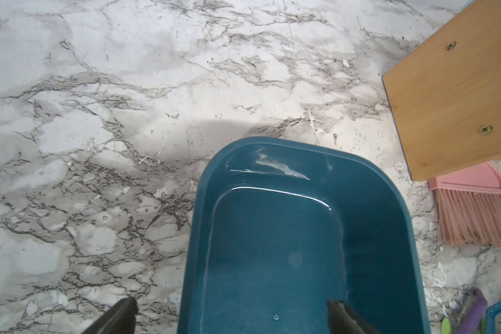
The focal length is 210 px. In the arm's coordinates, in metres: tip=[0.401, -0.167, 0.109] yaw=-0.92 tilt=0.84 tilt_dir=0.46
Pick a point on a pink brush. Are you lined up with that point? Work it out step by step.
Pink brush: at (477, 219)
Going straight down, the gripper lands at: (208, 293)
Error right in the picture ≈ 0.322 m
Error up in the picture ≈ 0.071 m
Picture right, in the arm's axes = (cos(yaw), sin(yaw)) = (cos(-0.92), sin(-0.92)) = (0.606, -0.796)
Picture up, in the arm's axes = (-sin(yaw), cos(yaw)) = (0.796, 0.606)
Move = error right × picture right + error up × picture up = 0.322 × (0.606, -0.796) + 0.071 × (0.796, 0.606) = (0.252, -0.213) m
Target = tip + move = (0.401, -0.167) + (0.252, -0.213) = (0.653, -0.380) m
Distance to move = √(0.252² + (-0.213)²) = 0.330 m
Lined up (within 0.02 m)? 0.330 ≥ 0.02, so no
